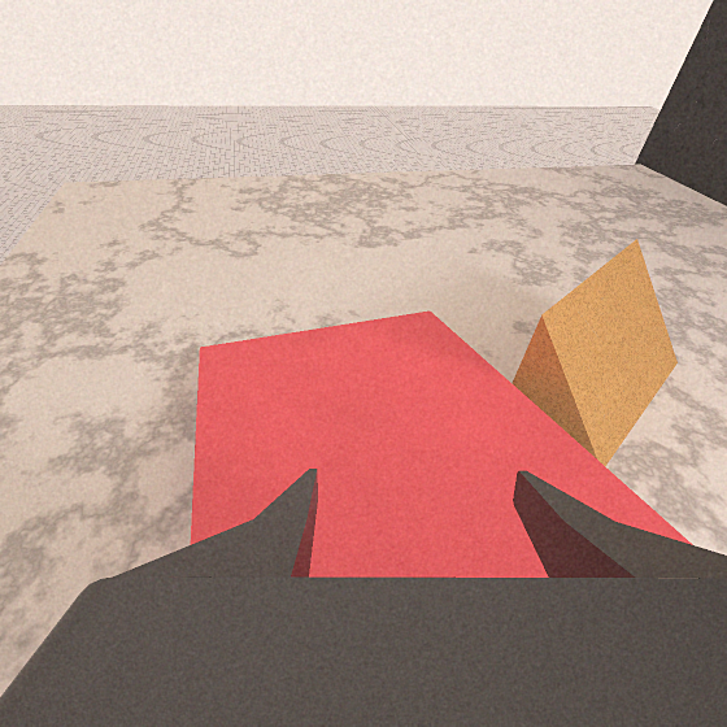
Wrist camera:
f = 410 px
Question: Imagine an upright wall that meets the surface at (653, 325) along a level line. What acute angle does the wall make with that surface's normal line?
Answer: 48°

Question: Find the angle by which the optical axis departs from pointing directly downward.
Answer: 46°

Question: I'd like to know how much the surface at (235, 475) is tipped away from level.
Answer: 13°

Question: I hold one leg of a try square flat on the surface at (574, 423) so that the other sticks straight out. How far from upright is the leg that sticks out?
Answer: 90°

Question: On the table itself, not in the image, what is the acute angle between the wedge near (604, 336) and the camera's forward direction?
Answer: 44°

